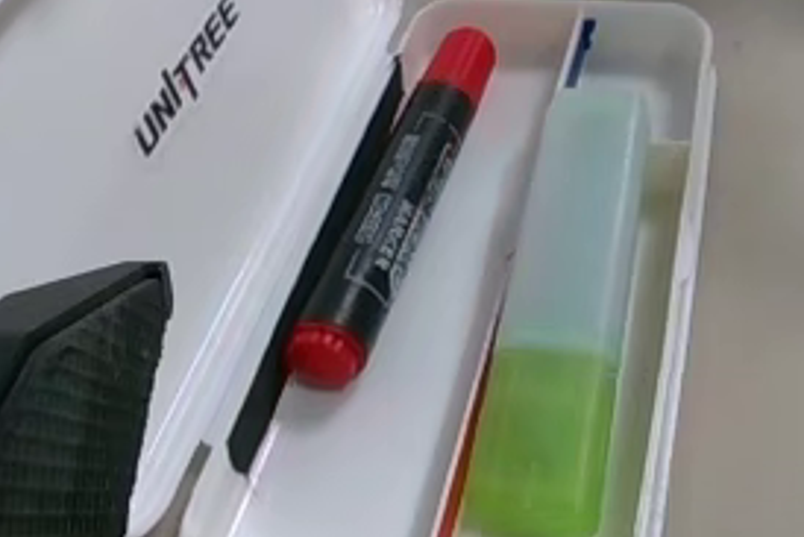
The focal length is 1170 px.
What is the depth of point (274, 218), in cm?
27.6
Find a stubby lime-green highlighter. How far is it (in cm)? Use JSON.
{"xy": [544, 435], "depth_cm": 22.5}
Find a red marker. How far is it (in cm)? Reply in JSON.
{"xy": [335, 335], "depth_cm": 24.4}
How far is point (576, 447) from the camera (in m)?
0.223
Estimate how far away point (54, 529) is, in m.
0.076
